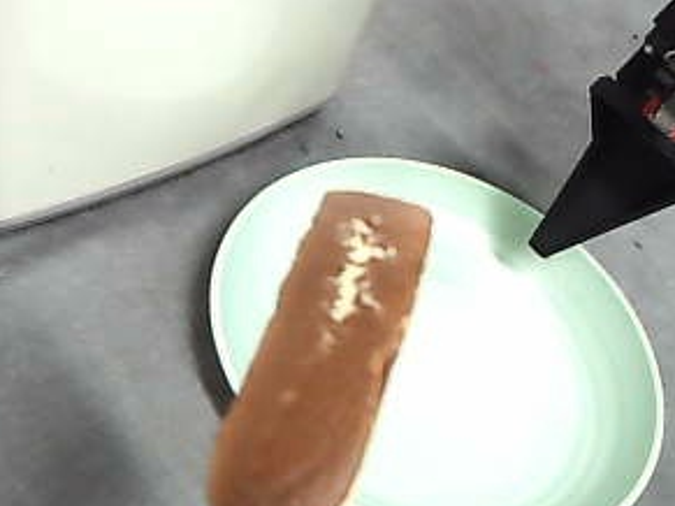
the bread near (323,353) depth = 12.4 centimetres
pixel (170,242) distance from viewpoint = 45.9 centimetres
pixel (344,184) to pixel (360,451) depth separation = 36.7 centimetres
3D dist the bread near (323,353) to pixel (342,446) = 1.2 centimetres
